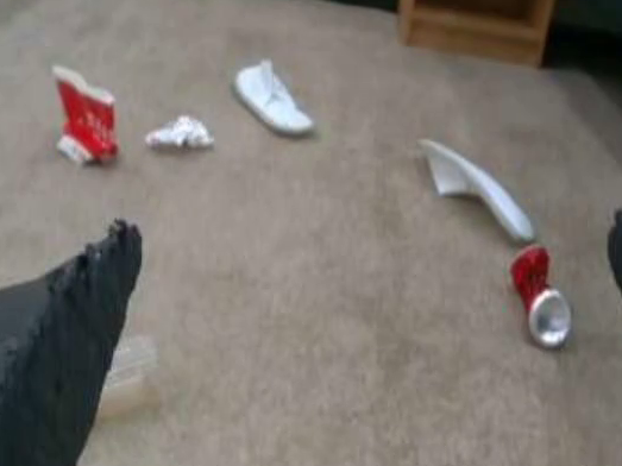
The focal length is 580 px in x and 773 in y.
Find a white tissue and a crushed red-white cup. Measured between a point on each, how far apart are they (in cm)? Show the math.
White tissue: pixel (178, 132), depth ≈ 97.0 cm
Crushed red-white cup: pixel (85, 117), depth ≈ 89.5 cm
Difference across the image ≈ 12.7 cm
Depth difference = 97.0 − 89.5 = 7.5 cm
Total distance = √(difference across the image² + depth difference²) = √(12.7² + 7.5²) = 14.7 cm
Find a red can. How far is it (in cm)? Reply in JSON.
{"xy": [540, 294], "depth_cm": 72.8}
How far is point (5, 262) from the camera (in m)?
0.709
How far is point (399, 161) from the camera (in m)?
1.066
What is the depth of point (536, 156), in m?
1.167
